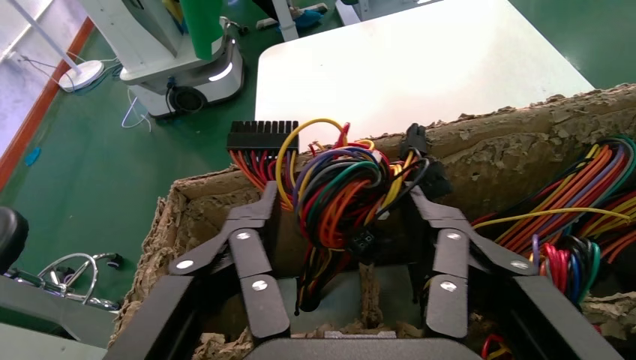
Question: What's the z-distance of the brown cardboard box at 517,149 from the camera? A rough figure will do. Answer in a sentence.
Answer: It's 19 cm away.

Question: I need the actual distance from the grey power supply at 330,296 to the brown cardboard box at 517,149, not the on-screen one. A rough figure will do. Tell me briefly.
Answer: Roughly 17 cm.

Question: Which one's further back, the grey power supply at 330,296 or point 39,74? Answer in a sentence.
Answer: Point 39,74 is the farther one.

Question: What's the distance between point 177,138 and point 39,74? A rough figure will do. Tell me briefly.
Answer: ~152 cm

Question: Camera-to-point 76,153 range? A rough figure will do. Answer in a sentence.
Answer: It's 202 cm away.

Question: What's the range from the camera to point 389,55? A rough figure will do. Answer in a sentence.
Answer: Its depth is about 72 cm.

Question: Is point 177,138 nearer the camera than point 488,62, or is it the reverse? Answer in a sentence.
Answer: Pretty sure it's point 488,62.

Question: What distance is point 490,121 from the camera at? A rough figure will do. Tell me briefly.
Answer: Looks like 18 cm.

